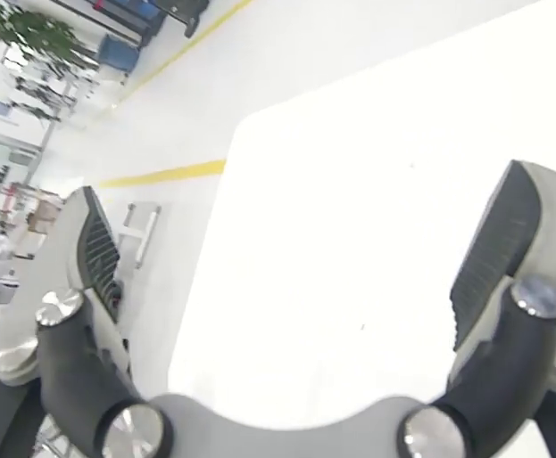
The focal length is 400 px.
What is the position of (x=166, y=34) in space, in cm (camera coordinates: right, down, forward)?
(-128.9, -226.1, 428.9)

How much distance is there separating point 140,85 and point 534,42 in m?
4.766

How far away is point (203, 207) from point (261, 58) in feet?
3.337

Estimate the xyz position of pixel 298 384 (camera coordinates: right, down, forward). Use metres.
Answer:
(0.028, 0.197, 0.568)

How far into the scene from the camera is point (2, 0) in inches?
174.49

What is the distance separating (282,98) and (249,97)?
1.256 feet

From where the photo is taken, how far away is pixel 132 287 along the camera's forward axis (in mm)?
3084

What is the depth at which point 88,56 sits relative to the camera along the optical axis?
477.6cm

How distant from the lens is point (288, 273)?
2.083ft

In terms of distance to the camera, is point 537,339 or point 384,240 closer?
point 537,339

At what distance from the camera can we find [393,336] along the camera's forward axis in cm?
46.7

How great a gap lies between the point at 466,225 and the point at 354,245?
0.155m

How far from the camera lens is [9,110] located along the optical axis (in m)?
5.905

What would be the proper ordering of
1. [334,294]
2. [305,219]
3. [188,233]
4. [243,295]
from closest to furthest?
1. [334,294]
2. [305,219]
3. [243,295]
4. [188,233]

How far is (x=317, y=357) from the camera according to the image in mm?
550

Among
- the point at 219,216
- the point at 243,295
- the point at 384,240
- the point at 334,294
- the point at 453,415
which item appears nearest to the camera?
the point at 453,415

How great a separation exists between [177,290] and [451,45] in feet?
7.368

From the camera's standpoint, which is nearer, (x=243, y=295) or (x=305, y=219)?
(x=305, y=219)

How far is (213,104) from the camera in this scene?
9.146 ft

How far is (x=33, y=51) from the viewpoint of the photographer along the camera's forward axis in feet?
15.964

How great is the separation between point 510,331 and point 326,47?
80.73 inches

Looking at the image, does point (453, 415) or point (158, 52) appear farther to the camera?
point (158, 52)

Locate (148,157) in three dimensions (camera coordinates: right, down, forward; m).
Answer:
(-1.173, -0.680, 3.593)
